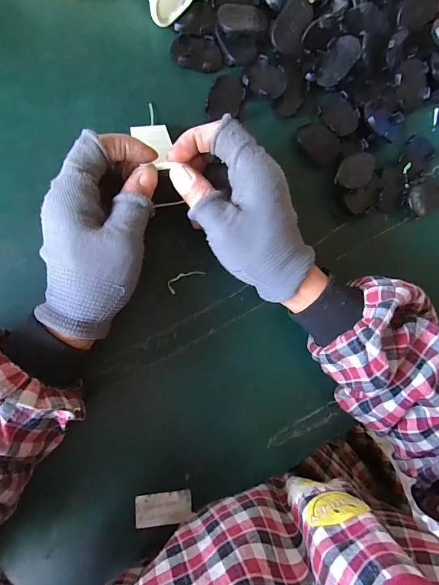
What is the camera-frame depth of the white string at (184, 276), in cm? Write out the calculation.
Opposite edges: (170, 294), (205, 272)
Physical span across the view: about 3.4 cm
Span in pixels = sqrt((205 - 170)^2 + (294 - 272)^2) = 41 px
Focal length: about 340 px
Depth = focal length * physical span / span in pixels = 340 * 3.4 / 41 = 28.2 cm
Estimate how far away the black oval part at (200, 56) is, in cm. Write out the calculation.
Opposite edges: (170, 50), (223, 58)
Physical span across the view: about 4.6 cm
Span in pixels = sqrt((223 - 170)^2 + (58 - 50)^2) = 54 px
Depth = focal length * physical span / span in pixels = 340 * 4.6 / 54 = 29.0 cm
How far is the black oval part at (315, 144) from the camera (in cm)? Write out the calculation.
Opposite edges: (305, 124), (331, 163)
Physical span across the view: about 4.2 cm
Span in pixels = sqrt((331 - 305)^2 + (163 - 124)^2) = 47 px
Depth = focal length * physical span / span in pixels = 340 * 4.2 / 47 = 30.4 cm
